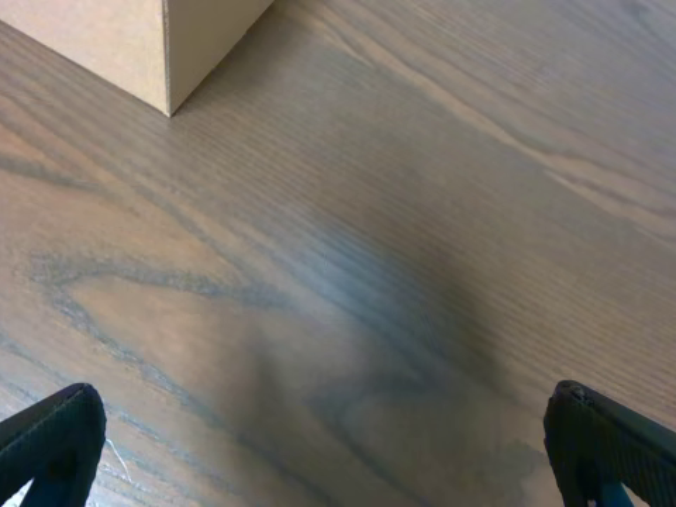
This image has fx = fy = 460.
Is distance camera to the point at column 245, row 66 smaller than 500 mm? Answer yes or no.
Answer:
yes
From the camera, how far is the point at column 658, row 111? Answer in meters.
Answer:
0.393 m
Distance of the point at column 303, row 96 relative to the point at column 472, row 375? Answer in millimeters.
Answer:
192 mm
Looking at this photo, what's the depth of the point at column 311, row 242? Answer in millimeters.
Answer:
247 mm
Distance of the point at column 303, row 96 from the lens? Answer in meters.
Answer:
0.285 m
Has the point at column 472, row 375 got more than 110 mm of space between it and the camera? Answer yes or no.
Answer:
yes
